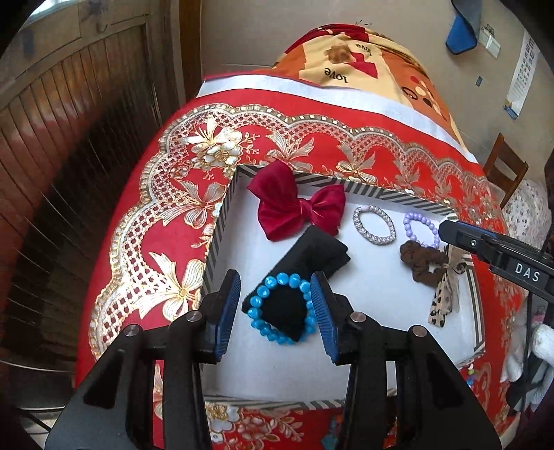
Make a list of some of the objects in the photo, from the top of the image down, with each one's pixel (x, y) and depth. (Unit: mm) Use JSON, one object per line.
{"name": "red hair bow", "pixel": [281, 214], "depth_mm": 219}
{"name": "purple bead bracelet", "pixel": [408, 217], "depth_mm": 257}
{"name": "gray braided bracelet", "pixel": [377, 240], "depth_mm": 229}
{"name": "brown scrunchie", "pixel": [418, 258], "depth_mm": 202}
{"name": "red floral tablecloth", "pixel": [150, 266], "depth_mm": 190}
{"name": "blue bead bracelet", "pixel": [294, 281], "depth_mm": 158}
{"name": "leopard print ribbon", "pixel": [445, 301], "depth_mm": 178}
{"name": "black folded cloth", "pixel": [285, 309], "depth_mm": 158}
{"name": "white shallow box", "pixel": [253, 369], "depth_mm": 152}

